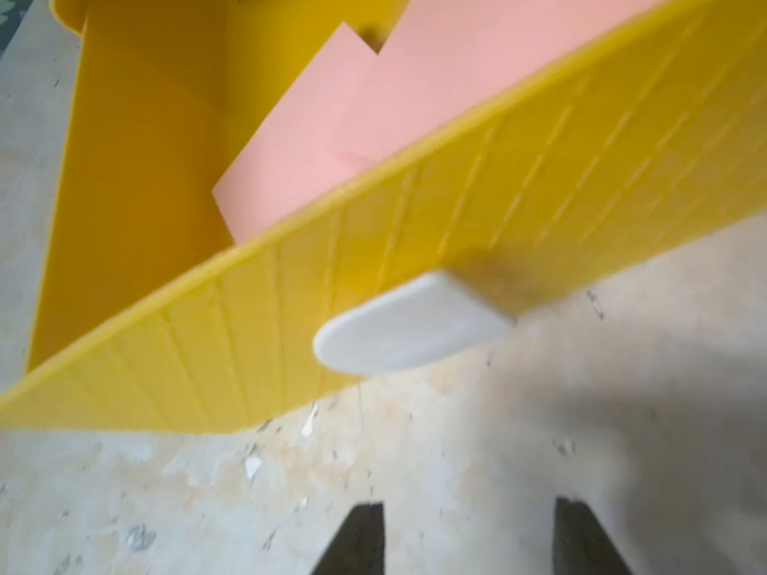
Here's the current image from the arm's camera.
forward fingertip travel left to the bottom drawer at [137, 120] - 4.4 in.
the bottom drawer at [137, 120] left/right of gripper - Left.
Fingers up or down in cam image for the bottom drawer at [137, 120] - Up.
